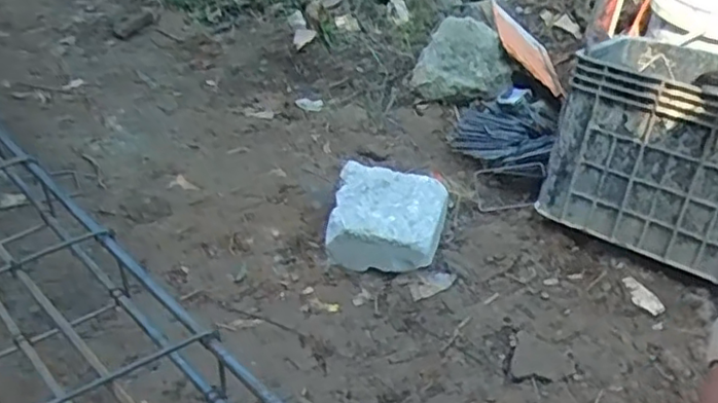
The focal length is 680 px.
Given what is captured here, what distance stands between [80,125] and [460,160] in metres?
0.89

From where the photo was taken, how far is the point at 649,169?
44.01 inches

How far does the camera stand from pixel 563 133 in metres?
1.19

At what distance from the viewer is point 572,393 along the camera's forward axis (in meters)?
0.90

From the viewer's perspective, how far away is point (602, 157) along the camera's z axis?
1161 mm

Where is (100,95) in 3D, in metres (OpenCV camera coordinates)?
(-0.667, -0.274, 1.783)

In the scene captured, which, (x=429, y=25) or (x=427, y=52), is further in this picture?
(x=429, y=25)

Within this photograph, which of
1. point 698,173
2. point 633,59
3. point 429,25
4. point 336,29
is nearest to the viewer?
point 698,173

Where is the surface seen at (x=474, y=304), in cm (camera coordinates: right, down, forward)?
(18.5, 16.6, 107.3)

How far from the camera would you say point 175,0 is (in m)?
2.40

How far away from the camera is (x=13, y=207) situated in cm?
129.5

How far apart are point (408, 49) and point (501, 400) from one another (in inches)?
54.60

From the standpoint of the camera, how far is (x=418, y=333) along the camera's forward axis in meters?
1.01

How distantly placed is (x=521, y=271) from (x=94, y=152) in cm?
95.6

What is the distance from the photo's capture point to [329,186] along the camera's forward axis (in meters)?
1.38

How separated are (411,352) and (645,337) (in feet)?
1.22

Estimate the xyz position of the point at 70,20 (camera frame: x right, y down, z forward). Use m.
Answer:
(-0.934, -0.588, 2.249)

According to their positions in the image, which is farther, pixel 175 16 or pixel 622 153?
pixel 175 16

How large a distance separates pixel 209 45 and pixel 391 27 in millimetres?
617

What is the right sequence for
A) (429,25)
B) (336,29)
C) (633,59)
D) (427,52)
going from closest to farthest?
(633,59)
(427,52)
(336,29)
(429,25)

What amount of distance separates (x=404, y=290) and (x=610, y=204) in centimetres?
39.7

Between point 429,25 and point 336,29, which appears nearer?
point 336,29

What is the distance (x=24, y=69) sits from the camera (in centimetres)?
186.6
